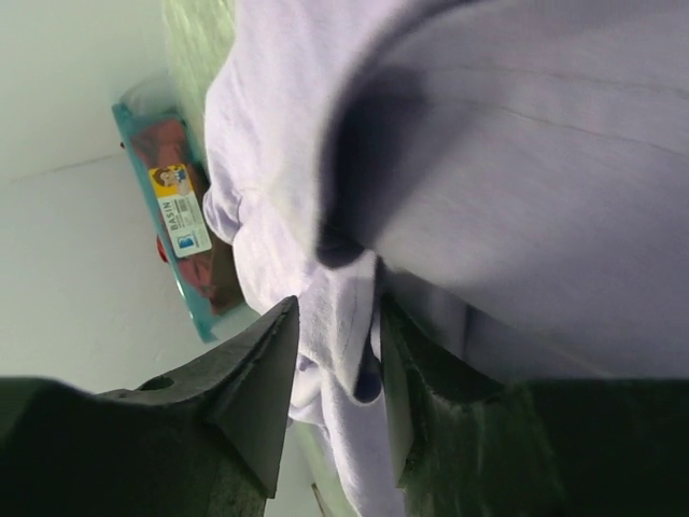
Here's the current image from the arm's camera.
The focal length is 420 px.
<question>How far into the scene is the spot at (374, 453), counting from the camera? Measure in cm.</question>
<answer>around 18.7 cm</answer>
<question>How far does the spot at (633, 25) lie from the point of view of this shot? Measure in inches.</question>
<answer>around 2.3 in</answer>
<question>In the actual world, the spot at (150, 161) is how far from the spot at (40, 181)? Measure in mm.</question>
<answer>around 318 mm</answer>
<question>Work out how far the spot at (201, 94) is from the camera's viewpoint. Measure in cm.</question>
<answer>around 40.4 cm</answer>
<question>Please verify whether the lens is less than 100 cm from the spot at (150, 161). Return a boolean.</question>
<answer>true</answer>
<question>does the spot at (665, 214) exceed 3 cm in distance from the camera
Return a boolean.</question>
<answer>true</answer>
